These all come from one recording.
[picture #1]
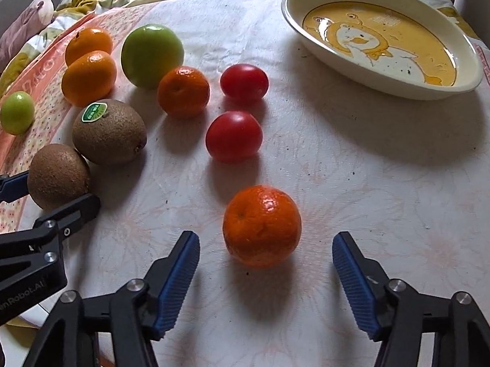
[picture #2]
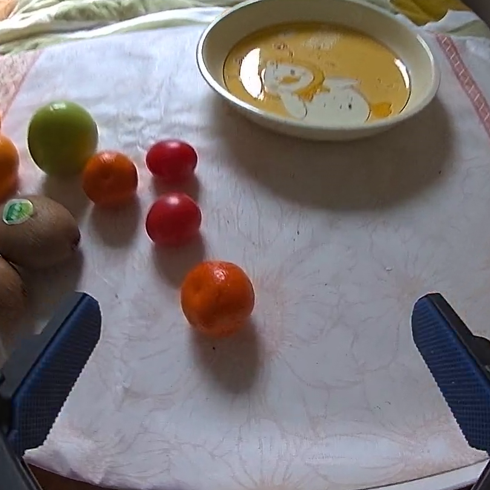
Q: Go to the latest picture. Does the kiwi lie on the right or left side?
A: left
